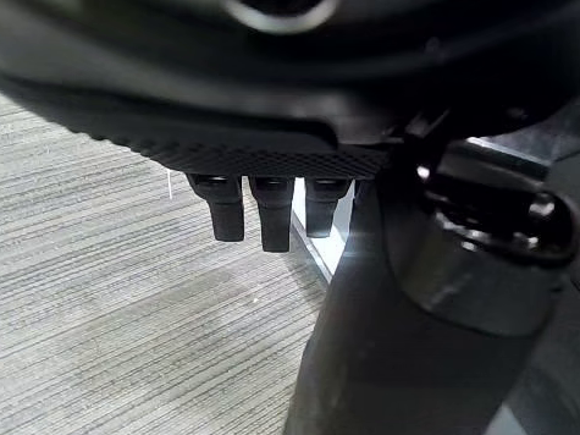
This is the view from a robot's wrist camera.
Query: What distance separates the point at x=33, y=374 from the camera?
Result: 42.9 centimetres
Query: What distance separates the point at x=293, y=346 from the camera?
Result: 48.2 centimetres
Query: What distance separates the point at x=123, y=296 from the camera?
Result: 48.5 centimetres
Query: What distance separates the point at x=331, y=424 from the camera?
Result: 7.1 centimetres
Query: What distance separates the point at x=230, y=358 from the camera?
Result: 46.5 centimetres
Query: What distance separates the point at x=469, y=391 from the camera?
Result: 5.9 centimetres
